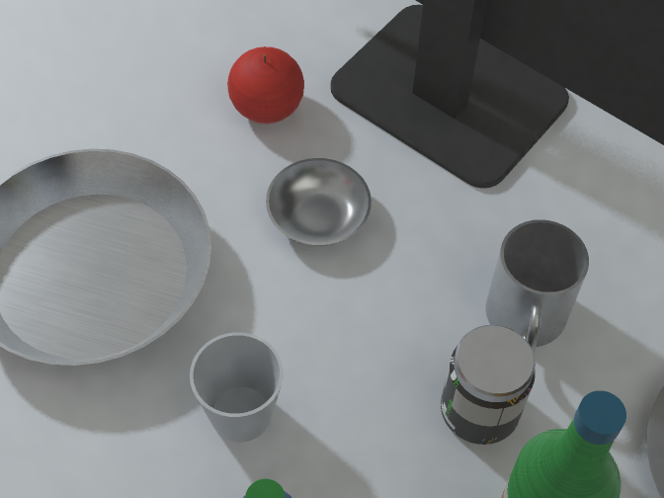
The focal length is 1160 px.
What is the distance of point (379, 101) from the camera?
48.76 inches

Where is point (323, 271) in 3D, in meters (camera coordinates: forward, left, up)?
(1.137, 0.008, -0.022)

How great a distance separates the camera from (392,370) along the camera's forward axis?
1081mm

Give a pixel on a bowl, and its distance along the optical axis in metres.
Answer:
(318, 202), 1.175 metres

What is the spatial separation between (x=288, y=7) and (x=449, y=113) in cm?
23.8

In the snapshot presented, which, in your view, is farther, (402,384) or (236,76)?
(236,76)

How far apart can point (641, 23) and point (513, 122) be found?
247 millimetres

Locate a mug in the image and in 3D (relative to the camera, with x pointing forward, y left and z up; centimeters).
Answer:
[539,269], at (111.8, -20.1, -2.0)

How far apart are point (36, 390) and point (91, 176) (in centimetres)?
22.9

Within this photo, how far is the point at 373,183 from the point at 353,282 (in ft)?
0.395

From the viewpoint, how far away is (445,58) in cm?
116.7

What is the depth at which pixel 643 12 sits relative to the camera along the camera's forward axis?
99.0 cm

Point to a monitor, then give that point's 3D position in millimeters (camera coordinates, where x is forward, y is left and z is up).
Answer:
[564, 41], at (1077, -216, 193)

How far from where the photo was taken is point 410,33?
129.1 cm

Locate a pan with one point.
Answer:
(75, 254)

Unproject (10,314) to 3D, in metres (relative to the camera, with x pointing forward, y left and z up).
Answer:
(1.100, 0.306, -0.062)

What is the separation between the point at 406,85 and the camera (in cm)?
125.1

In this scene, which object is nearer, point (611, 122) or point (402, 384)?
point (402, 384)

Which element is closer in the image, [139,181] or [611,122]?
[139,181]

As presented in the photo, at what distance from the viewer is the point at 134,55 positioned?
1279 mm

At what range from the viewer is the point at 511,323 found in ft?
3.517
